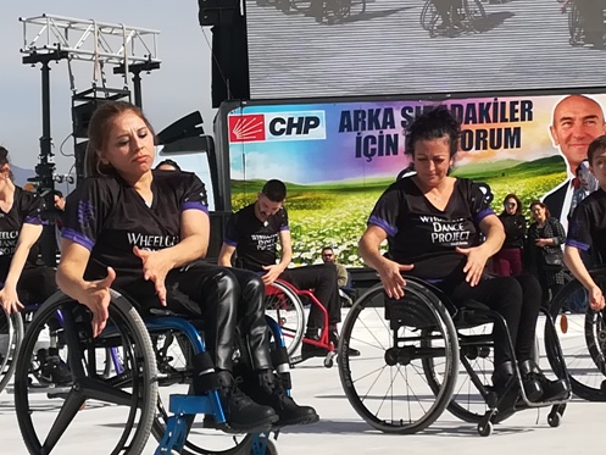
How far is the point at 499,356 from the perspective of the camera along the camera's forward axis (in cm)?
702

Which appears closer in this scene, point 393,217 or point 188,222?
point 188,222

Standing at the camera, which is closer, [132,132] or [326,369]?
[132,132]

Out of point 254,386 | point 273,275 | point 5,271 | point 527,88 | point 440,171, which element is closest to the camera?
point 254,386

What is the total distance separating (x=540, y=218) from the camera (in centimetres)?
1909

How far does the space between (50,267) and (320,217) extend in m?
24.8

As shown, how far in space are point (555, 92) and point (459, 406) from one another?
91.9 ft

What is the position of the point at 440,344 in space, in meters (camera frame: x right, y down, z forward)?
(0.74, 0.63, 7.84)

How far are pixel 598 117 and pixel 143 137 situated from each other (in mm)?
29775

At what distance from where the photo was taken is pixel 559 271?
18.4m

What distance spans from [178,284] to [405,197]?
6.36 feet

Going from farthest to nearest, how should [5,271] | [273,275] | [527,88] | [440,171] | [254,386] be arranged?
[527,88] > [273,275] > [5,271] > [440,171] > [254,386]

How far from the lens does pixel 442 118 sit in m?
7.27

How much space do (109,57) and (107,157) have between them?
41.1 meters

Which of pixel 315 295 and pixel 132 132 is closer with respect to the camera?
pixel 132 132

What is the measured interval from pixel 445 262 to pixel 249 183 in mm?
26767

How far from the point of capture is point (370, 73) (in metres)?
37.3

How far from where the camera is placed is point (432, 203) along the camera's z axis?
7242 mm

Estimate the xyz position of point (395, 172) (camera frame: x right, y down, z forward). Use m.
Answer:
(2.17, -1.28, 33.79)

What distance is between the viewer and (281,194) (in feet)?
37.4

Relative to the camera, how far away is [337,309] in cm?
1252

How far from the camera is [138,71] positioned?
160 ft

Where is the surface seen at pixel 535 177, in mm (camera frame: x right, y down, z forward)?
(5486, -1177, 34014)
